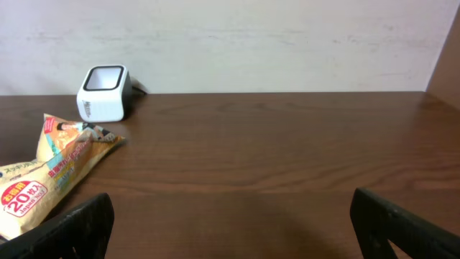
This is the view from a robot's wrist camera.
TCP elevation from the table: 16.3 cm
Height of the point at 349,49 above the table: 10.9 cm
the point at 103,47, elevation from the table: 12.0 cm
